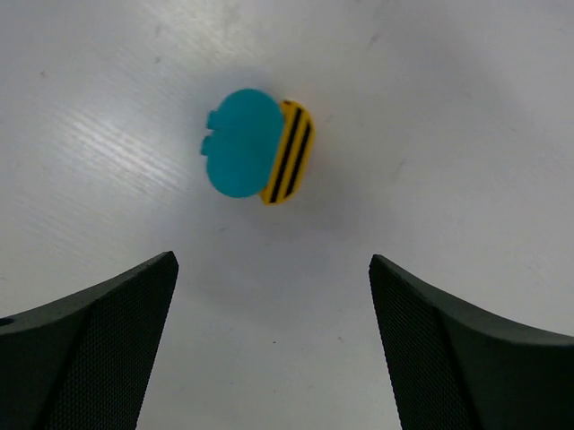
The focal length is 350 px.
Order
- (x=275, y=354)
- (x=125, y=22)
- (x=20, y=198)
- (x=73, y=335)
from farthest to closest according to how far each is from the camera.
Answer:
(x=275, y=354) → (x=20, y=198) → (x=125, y=22) → (x=73, y=335)

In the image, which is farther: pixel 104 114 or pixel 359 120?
pixel 359 120

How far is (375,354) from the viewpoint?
0.315 m

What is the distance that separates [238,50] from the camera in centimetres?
21.1

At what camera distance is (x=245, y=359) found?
11.62 inches

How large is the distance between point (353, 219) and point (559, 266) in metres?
0.204

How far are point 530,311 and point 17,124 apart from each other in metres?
0.431

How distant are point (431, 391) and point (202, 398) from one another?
26.7cm

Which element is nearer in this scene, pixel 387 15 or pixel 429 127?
pixel 387 15

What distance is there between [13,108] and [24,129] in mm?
12

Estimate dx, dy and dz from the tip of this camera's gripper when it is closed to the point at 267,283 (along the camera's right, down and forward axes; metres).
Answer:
(-0.008, 0.034, 0.122)

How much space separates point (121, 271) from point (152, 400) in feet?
0.414

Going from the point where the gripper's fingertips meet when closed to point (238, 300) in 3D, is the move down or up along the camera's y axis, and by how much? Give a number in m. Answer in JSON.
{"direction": "down", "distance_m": 0.047}

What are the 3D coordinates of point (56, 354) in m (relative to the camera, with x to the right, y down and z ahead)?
(-0.048, 0.029, 0.073)

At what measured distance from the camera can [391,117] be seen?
240mm

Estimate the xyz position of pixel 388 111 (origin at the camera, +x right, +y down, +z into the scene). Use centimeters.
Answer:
(7.0, -7.2, 23.8)

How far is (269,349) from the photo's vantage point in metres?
0.295

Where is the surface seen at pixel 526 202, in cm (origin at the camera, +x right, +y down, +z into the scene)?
(19.5, -1.2, 28.1)

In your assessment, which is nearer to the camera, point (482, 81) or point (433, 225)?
point (482, 81)

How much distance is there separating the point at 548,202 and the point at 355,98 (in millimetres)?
189

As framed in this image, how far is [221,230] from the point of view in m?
0.251

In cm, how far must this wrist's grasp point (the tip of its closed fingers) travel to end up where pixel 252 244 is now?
11.0

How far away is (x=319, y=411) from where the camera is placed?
0.330 meters

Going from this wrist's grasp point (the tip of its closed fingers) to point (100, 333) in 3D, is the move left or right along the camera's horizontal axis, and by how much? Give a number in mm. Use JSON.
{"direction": "left", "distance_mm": 42}

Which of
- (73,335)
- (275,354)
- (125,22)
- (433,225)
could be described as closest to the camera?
(73,335)

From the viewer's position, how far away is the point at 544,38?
0.236 m

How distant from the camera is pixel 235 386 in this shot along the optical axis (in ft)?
0.997
